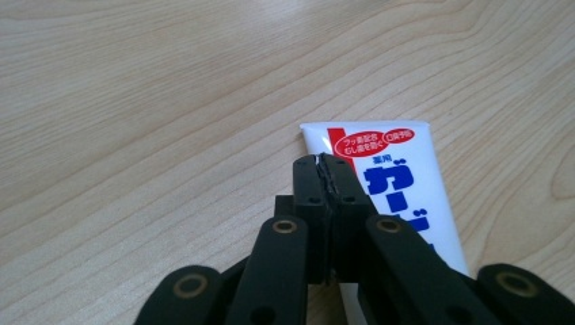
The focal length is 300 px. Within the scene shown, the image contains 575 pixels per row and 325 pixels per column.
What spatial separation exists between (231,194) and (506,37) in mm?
183

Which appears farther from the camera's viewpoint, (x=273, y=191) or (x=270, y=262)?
(x=273, y=191)

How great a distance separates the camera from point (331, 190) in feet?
0.276

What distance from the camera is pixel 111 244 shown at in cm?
12.0

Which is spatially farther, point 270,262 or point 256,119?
point 256,119

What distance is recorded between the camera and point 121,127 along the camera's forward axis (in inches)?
5.48

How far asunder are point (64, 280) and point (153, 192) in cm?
4.6

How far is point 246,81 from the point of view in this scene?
0.498 feet

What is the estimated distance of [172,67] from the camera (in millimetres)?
153

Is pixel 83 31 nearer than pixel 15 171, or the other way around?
pixel 15 171

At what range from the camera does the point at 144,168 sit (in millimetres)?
132

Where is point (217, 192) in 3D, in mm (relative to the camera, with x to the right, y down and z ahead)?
(-31, 13, 130)

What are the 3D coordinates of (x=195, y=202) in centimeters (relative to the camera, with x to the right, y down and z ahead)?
(-4.0, 1.7, 12.8)

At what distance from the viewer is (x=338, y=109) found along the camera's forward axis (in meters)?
0.149

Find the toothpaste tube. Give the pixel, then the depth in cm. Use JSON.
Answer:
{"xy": [393, 183], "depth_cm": 11.7}

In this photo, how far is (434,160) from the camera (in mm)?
128

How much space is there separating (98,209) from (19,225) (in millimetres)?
31

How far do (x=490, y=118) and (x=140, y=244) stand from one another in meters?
0.178
